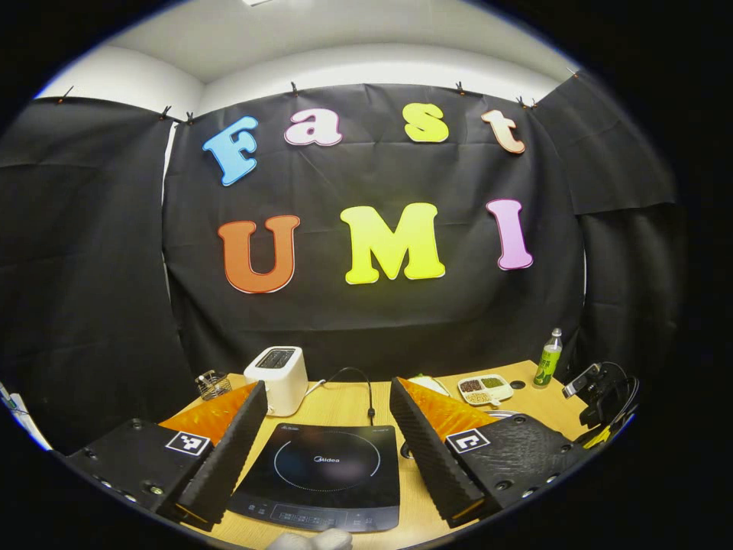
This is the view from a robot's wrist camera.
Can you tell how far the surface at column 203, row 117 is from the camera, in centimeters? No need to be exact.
~74 centimeters.

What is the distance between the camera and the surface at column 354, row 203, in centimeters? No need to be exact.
~83 centimeters.

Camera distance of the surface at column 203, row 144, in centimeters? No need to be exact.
~76 centimeters.

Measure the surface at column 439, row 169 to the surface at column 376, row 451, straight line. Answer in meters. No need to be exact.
~1.01 meters.

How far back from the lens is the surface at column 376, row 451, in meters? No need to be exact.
~0.37 meters.

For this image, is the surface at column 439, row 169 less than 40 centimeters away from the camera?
No.

